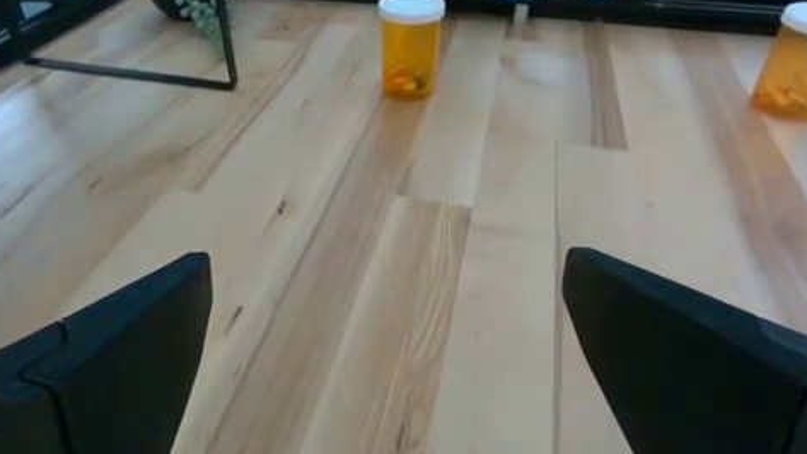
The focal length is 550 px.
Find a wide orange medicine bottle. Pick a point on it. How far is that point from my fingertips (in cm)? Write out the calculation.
Where the fingertips would meet: at (387, 275), depth ≈ 11.0 cm
Wide orange medicine bottle: at (412, 9), depth ≈ 37.2 cm
Forward = object depth - fingertip depth = 37.2 - 11.0 = 26.2 cm
Right of the fingertips ≈ 4.1 cm
Down from the fingertips ≈ -13.3 cm
Straight-line distance = sqrt(forward^2 + right^2 + down^2) = sqrt(26.2^2 + 4.1^2 + (-13.3)^2) = 29.7 cm
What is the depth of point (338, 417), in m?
0.211
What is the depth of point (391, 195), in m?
0.317
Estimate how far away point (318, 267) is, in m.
0.274
